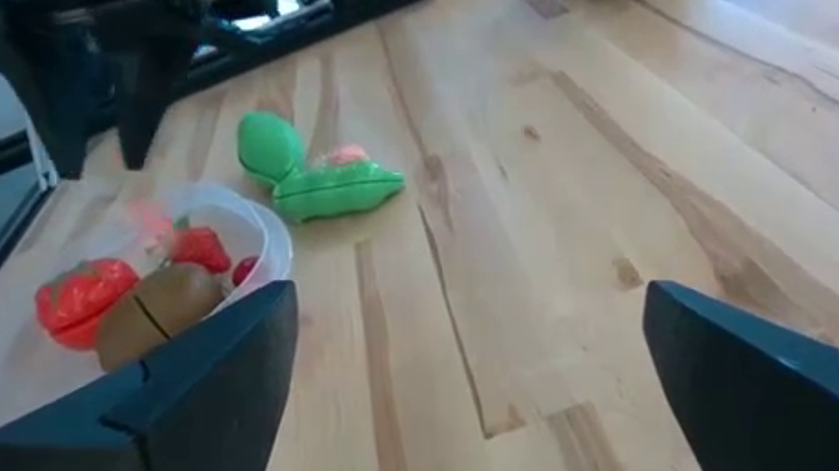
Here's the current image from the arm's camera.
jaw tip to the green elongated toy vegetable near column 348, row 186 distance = 269 millimetres
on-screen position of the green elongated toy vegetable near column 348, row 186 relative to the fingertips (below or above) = above
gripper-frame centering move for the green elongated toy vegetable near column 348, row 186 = left 63 millimetres, down 61 millimetres
